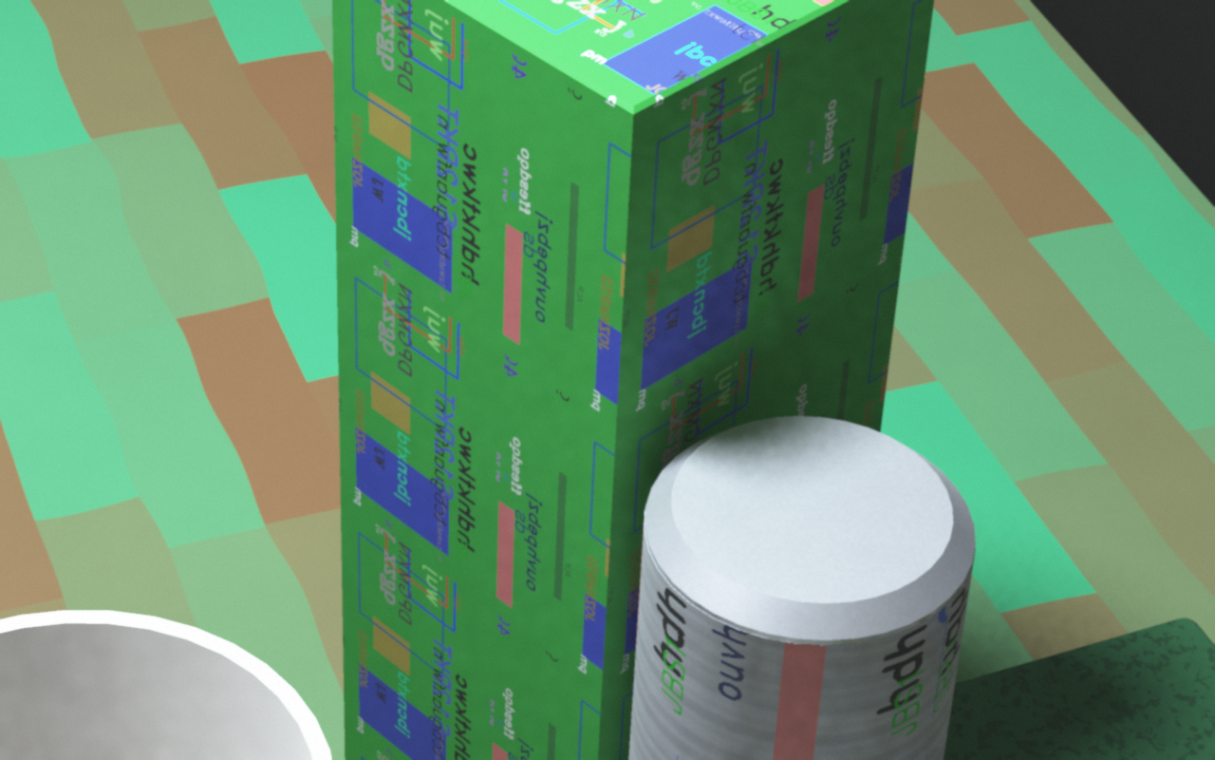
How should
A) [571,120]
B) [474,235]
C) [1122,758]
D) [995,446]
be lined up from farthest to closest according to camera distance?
[995,446]
[1122,758]
[474,235]
[571,120]

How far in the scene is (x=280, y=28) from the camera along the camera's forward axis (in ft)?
2.781

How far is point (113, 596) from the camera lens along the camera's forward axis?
2.208 feet

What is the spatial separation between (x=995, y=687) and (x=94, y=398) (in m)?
0.227

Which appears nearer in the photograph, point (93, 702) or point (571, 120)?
point (571, 120)

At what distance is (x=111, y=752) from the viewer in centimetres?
54.9

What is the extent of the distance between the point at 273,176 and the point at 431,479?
0.251 metres

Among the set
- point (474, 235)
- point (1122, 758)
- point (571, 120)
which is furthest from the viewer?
point (1122, 758)

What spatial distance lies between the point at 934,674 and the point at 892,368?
0.249 meters

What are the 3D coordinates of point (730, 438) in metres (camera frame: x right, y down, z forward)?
(0.020, 0.010, 0.513)

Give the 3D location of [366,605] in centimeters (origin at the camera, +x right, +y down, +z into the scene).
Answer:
(-4.5, 4.3, 59.5)

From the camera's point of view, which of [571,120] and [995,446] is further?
[995,446]

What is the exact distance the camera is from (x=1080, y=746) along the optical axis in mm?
610

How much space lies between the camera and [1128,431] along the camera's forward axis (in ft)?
2.394

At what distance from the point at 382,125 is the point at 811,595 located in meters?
0.108

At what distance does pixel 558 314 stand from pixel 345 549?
103 mm

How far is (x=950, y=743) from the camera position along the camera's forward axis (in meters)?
0.609

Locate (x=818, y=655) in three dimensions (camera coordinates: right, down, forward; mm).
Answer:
(33, 42, 485)

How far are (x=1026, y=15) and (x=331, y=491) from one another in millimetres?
273

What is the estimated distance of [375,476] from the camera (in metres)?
0.572

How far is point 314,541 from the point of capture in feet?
2.261

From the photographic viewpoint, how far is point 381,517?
577 mm

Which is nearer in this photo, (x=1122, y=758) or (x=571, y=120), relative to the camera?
(x=571, y=120)
